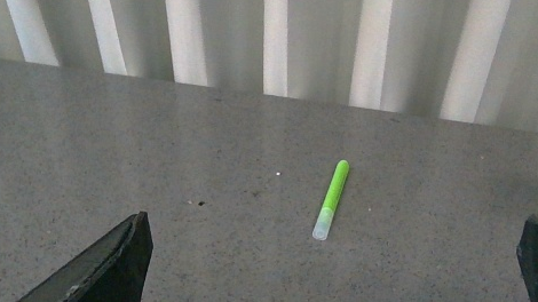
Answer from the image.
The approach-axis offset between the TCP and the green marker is 0.311 m.
